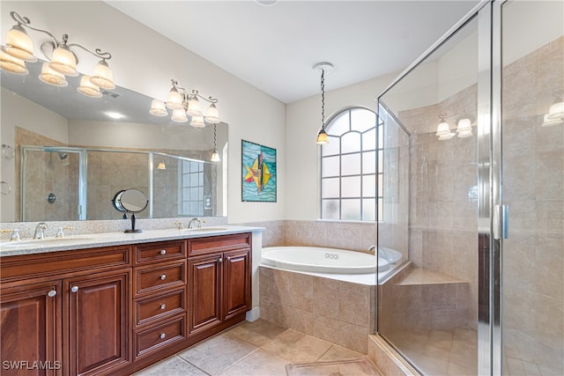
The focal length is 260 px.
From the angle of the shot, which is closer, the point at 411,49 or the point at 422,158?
the point at 422,158

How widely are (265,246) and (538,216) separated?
2.60 m

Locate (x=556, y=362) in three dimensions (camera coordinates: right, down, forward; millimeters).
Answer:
(1575, 1001, 1504)

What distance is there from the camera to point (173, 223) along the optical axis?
2416 mm

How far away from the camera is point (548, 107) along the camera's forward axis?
1.58 metres

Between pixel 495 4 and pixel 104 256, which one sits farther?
pixel 104 256

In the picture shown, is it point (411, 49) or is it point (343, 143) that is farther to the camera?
point (343, 143)

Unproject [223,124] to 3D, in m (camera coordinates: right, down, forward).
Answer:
(-0.65, -0.70, 2.90)

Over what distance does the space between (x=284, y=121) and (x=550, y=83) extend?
2807mm

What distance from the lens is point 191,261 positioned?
1.99m

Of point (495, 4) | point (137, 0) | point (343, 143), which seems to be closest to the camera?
point (495, 4)

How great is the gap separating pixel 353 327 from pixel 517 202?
139 centimetres

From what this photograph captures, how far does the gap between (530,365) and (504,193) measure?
108 cm

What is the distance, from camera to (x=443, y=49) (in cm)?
167

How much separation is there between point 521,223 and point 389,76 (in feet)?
6.83

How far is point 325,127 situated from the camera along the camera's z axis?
11.8ft

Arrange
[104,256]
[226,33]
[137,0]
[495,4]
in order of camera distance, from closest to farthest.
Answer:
[495,4], [104,256], [137,0], [226,33]

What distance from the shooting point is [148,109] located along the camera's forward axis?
89.4 inches

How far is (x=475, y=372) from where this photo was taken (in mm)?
1332

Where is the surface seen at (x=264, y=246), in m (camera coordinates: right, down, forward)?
(-0.22, 0.76, 3.39)

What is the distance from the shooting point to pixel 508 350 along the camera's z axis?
1.41m

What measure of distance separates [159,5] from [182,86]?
26.4 inches

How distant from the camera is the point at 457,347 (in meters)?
1.52
